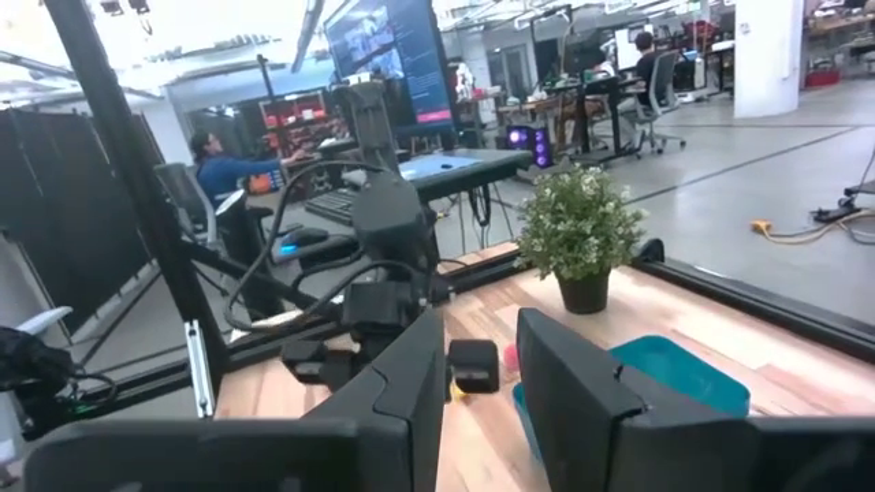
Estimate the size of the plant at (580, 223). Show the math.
Actual size ≈ 15.2 cm
Edge pixels: (525, 221), (637, 226)
Size in the image = √((637 − 525)² + (226 − 221)²) = 112 px
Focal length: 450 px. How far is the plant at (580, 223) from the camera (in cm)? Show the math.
Depth = focal length × actual size / size in the image = 450 × 15.2 / 112 = 61.1 cm
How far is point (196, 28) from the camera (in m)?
4.31
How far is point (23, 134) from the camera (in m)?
3.25
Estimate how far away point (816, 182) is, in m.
3.43
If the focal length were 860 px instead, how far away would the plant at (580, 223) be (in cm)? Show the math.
Depth = focal length × actual size / size in the image = 860 × 15.2 / 112 = 116.7 cm
